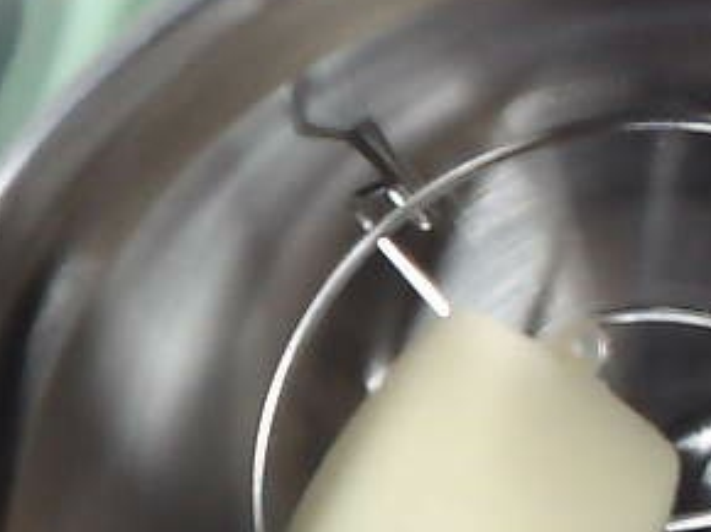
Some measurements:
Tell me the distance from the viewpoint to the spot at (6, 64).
Roughly 145 millimeters from the viewpoint.
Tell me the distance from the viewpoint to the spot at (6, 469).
Roughly 114 millimeters from the viewpoint.
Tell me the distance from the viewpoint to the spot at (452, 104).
Roughly 129 millimeters from the viewpoint.
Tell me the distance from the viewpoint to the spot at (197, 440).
Roughly 138 millimeters from the viewpoint.
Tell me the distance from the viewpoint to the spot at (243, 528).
Roughly 145 millimeters from the viewpoint.
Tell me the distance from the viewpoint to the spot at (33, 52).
Roughly 144 millimeters from the viewpoint.
